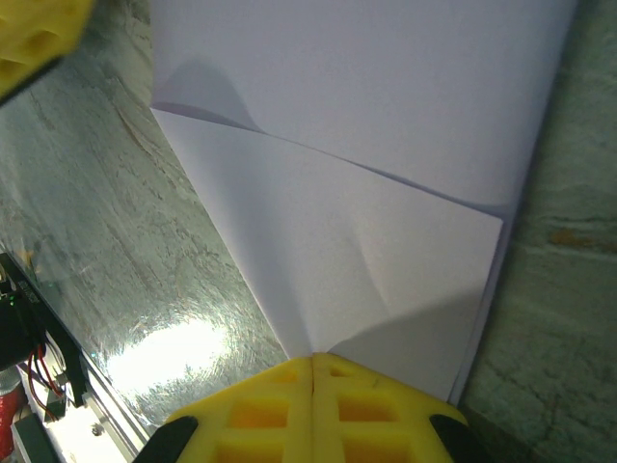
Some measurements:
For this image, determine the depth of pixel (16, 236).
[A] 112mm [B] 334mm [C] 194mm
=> B
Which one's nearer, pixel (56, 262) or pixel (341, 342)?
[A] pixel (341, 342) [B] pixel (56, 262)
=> A
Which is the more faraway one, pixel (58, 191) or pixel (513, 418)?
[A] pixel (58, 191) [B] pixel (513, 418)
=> A
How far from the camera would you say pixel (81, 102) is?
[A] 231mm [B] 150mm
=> B
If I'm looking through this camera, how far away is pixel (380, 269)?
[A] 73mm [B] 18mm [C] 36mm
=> A
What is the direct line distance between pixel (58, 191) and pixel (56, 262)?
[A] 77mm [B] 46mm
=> A
